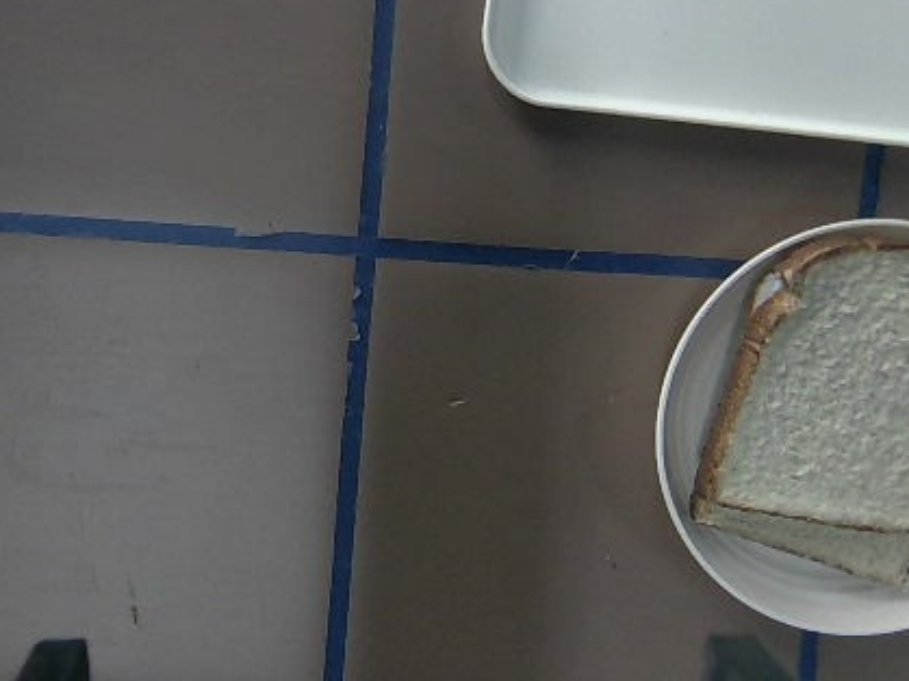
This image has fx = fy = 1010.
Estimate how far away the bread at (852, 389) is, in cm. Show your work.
Real size ≈ 15.7 cm
Opposite edges: (798, 555), (900, 244)
Apparent size = √((900 − 798)² + (555 − 244)²) = 327 px
Depth = focal length × real size / apparent size = 1010 × 15.7 / 327 = 48.5 cm
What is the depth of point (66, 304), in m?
0.49
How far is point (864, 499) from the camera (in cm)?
46.6
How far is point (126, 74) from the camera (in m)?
0.48
